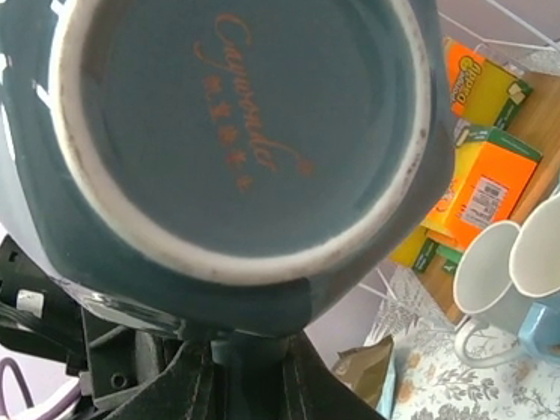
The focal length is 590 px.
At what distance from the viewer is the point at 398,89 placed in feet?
0.243

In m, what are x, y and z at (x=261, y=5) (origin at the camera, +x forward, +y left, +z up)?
(0.072, 0.002, 0.024)

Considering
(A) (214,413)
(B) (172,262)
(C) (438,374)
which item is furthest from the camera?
(C) (438,374)

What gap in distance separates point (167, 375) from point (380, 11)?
68mm

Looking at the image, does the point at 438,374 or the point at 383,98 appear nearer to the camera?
the point at 383,98

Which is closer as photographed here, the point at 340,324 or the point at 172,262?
the point at 172,262

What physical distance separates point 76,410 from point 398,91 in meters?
0.344

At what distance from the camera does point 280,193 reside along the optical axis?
0.233 ft

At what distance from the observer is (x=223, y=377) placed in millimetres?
111

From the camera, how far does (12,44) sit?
0.067m

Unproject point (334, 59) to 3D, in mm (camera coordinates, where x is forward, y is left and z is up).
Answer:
(73, -7, 18)

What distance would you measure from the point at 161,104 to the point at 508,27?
0.775m

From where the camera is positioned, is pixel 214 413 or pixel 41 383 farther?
pixel 41 383

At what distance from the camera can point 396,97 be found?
74mm

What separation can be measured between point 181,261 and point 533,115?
2.346ft

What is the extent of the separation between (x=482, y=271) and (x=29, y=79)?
52.9cm

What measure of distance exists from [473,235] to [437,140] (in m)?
0.598

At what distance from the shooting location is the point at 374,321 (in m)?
0.911

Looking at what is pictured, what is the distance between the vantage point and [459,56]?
2.347 ft

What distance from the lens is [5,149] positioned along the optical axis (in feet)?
0.227

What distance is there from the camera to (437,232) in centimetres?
67.5

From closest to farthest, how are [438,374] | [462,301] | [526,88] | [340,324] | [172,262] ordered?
[172,262]
[462,301]
[438,374]
[526,88]
[340,324]

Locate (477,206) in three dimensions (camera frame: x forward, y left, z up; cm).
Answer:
(63.9, -21.0, 0.2)
